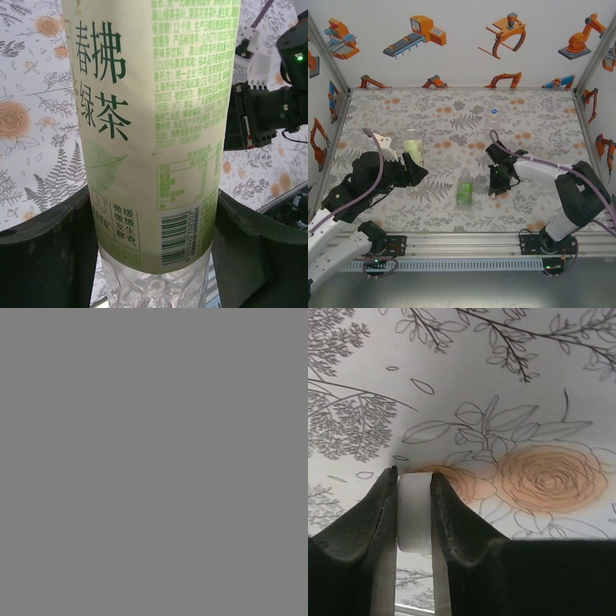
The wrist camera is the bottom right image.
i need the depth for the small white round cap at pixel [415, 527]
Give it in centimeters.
14.1
